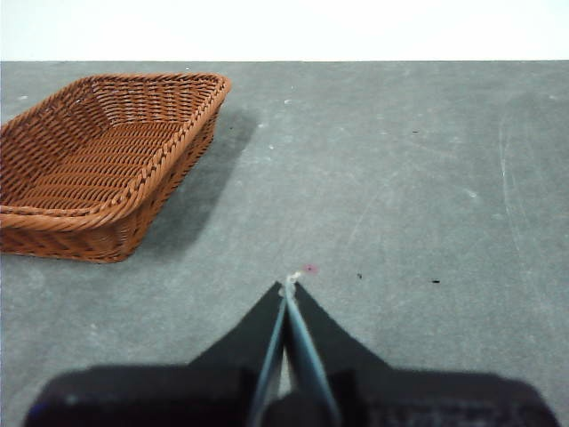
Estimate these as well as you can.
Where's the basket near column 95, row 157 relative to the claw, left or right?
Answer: Going by the photo, left.
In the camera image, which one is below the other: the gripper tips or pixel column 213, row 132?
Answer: In the camera image, the gripper tips are below pixel column 213, row 132.
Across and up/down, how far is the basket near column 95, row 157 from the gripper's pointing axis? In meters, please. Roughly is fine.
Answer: You'd move 0.21 m to the left and 0.03 m down.
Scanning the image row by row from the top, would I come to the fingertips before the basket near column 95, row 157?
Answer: No.
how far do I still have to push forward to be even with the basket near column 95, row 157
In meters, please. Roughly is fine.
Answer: Close to 0.31 m.
